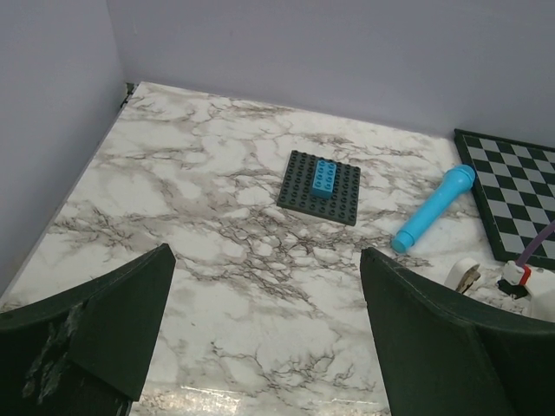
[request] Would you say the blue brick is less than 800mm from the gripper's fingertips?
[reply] yes
